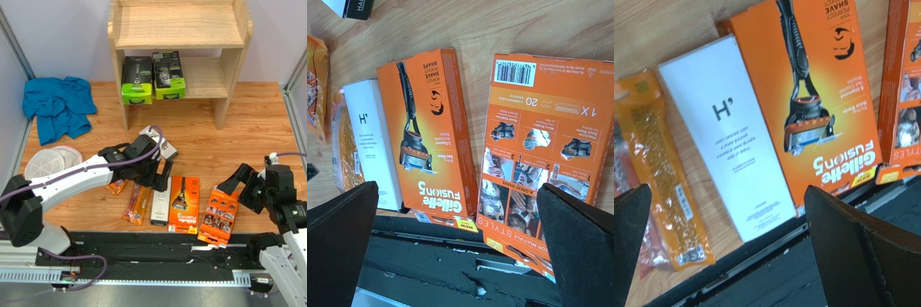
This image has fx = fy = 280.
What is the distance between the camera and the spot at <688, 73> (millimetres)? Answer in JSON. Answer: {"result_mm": 183}
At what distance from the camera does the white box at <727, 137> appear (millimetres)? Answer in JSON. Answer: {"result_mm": 210}
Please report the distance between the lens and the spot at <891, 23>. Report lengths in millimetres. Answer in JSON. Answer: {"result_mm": 262}
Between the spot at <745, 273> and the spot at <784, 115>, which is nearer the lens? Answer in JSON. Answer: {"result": "spot at <784, 115>"}
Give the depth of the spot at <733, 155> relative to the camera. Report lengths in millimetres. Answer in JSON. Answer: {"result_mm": 217}
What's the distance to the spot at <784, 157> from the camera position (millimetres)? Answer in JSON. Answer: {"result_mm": 248}
